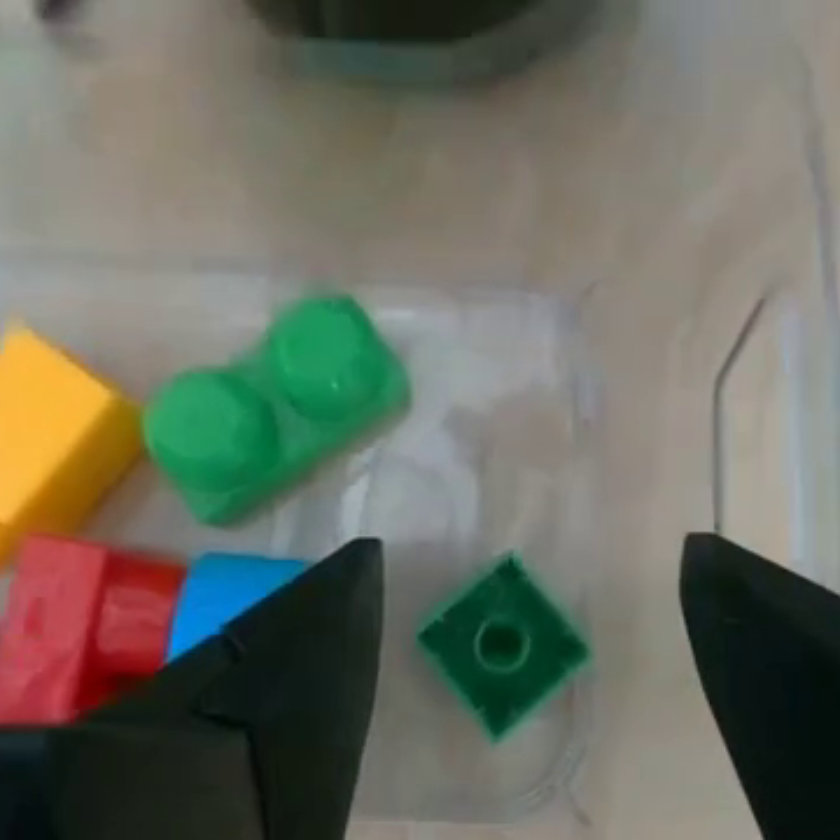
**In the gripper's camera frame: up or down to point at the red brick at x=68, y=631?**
down

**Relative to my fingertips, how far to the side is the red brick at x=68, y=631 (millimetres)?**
left 94

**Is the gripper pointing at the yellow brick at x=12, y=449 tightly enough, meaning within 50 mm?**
no

